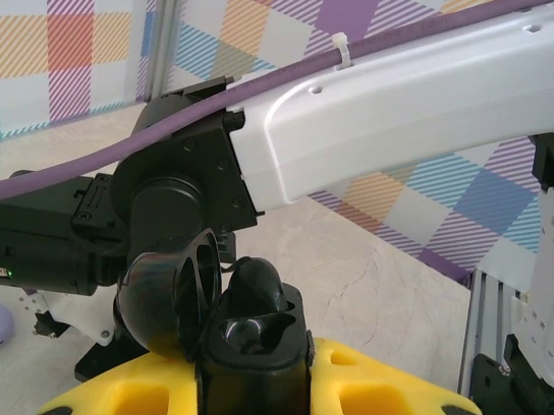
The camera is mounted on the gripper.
Comparing pixel (103,306) with the open black case @ (251,359), the object at greater depth is pixel (103,306).
Along the camera's viewing axis, pixel (200,370) is 6.9 cm out.
In camera coordinates, pixel (278,149) has a depth of 18.3 cm.
The z-distance from the camera to pixel (514,304) is 67.1 cm.
In camera coordinates, pixel (435,131) has a depth of 18.9 cm.
Pixel (368,327) sits 52.2 cm from the camera.
